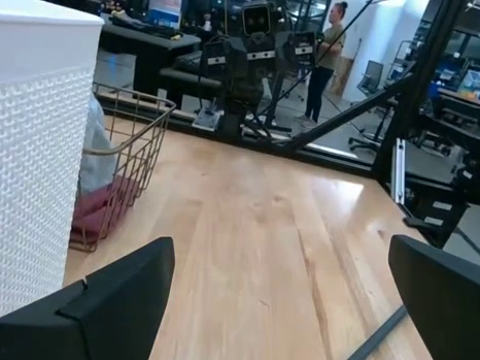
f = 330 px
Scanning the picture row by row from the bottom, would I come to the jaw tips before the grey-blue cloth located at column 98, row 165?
Yes.
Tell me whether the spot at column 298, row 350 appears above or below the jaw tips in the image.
In the image, the spot at column 298, row 350 is below the jaw tips.
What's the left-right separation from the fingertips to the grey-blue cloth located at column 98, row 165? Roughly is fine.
Estimate: 18 centimeters left.
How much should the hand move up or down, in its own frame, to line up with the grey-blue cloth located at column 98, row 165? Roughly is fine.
Shift 5 centimeters down.
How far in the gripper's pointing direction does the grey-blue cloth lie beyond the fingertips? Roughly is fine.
That'd be 26 centimeters.
